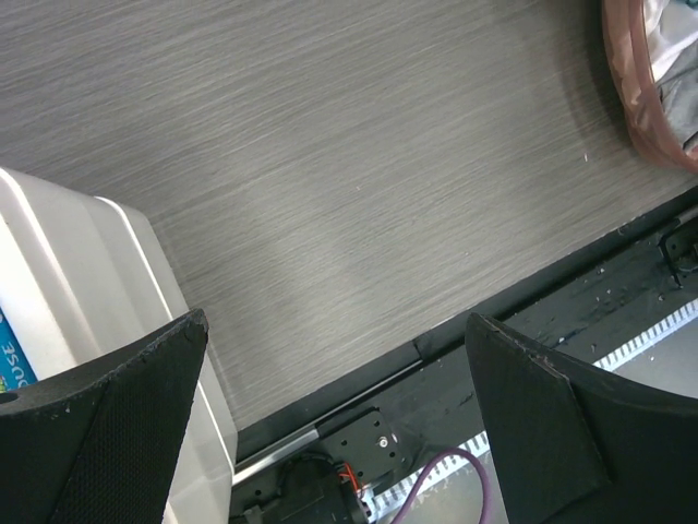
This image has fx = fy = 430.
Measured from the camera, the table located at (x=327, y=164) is 44.8cm away.
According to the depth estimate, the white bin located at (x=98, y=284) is 23.2cm from the camera.
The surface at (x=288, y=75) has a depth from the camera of 43.6cm.
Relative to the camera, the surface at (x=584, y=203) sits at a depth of 51.4cm.
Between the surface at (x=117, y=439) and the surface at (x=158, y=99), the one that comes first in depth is the surface at (x=117, y=439).
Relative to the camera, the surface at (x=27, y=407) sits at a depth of 6.8cm.
